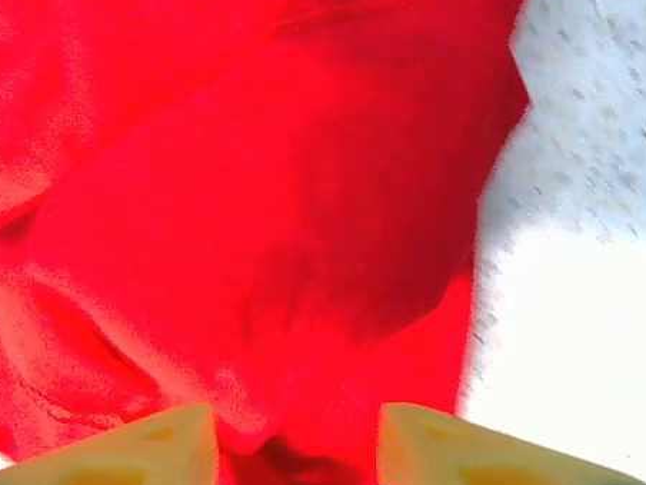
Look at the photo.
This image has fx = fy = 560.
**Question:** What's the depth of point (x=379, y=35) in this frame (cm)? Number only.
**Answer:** 14.9

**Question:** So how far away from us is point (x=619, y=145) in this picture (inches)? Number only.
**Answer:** 6.3

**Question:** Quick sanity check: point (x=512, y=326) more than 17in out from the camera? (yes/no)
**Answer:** No.

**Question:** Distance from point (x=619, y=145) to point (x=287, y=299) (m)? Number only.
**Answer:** 0.102

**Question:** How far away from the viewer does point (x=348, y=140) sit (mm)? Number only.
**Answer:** 149

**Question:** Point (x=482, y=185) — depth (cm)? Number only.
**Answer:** 16.4

